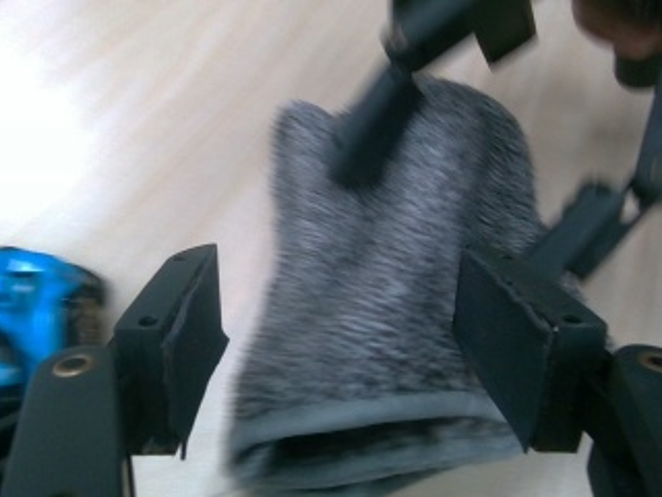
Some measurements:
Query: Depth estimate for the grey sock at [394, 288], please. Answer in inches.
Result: about 5.1in
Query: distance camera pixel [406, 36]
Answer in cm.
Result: about 13.3cm
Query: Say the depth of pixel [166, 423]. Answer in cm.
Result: about 6.8cm
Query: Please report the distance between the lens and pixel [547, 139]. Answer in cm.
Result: about 21.9cm
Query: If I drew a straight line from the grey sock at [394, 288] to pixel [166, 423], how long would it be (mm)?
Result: about 76mm
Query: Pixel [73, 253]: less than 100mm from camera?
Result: no
